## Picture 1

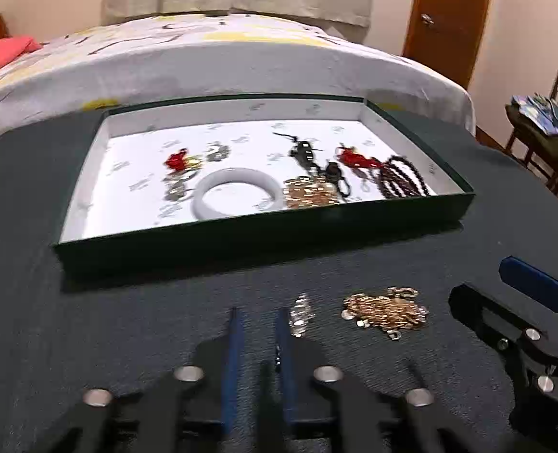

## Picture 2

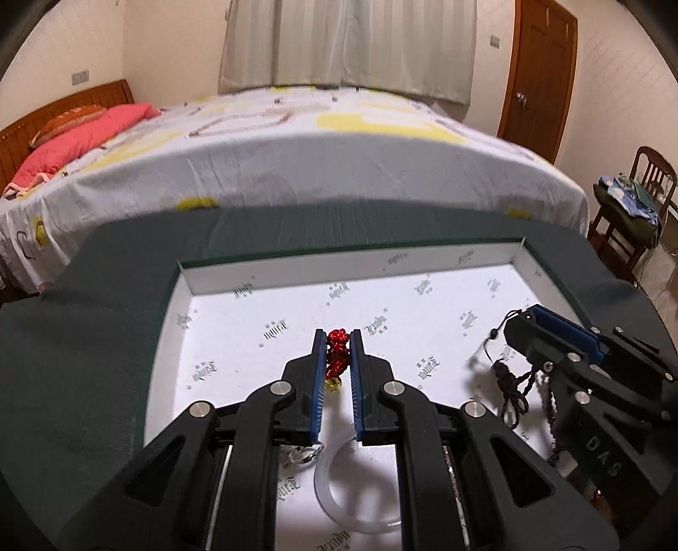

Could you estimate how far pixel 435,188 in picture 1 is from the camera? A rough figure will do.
Roughly 273 mm.
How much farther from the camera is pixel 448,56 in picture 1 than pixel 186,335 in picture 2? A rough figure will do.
1703 mm.
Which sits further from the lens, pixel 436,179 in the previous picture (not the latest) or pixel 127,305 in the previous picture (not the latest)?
Pixel 436,179 in the previous picture (not the latest).
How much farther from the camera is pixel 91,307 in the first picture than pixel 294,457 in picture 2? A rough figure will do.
30 mm.
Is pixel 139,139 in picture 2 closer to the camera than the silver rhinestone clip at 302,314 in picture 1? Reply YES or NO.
NO.
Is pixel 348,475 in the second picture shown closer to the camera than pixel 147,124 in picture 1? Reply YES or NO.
YES.
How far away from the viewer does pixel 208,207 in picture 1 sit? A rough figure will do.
Roughly 210 mm.
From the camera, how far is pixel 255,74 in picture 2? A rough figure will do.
Roughly 1225 mm.
